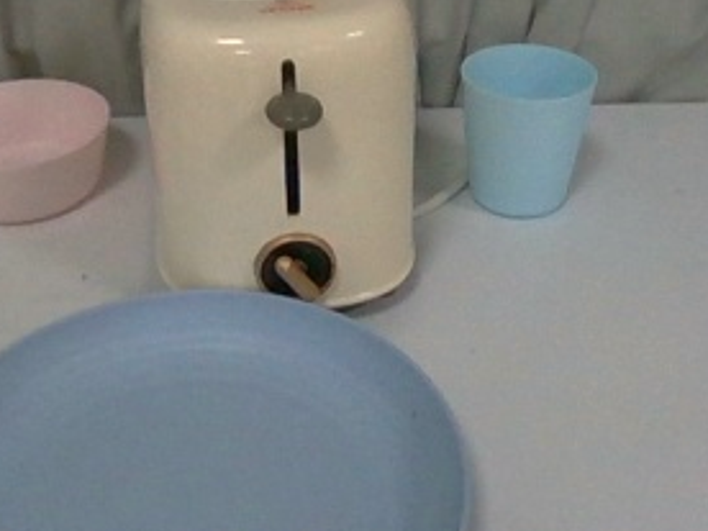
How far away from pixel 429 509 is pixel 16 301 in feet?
0.843

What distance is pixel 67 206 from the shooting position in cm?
61.1

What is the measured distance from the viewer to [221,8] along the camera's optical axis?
0.453 metres

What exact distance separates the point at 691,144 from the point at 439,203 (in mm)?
187

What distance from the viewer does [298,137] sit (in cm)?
45.9

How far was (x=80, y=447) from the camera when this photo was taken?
0.449m

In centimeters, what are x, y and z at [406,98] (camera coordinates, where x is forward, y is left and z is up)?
(48.1, -2.4, 7.9)

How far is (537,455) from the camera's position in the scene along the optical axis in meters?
0.459

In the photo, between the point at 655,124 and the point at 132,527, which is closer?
the point at 132,527

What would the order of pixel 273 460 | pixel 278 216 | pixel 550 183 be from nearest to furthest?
pixel 273 460, pixel 278 216, pixel 550 183

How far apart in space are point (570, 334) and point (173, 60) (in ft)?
0.790

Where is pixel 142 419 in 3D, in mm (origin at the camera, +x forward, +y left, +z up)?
(466, 97, -69)

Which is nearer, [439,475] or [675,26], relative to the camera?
[439,475]

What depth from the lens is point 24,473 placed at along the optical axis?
1.427 ft

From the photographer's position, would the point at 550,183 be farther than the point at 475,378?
Yes

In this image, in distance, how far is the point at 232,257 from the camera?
49.4 cm

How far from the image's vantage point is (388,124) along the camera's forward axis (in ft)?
1.562

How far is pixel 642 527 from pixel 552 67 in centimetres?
29.5

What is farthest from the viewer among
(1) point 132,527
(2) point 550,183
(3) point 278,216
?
(2) point 550,183

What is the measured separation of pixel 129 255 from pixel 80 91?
0.143 meters

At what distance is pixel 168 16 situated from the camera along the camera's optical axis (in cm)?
45.6

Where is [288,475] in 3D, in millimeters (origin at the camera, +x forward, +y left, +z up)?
(441, 28, -88)

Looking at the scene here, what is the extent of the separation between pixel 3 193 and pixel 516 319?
0.300m
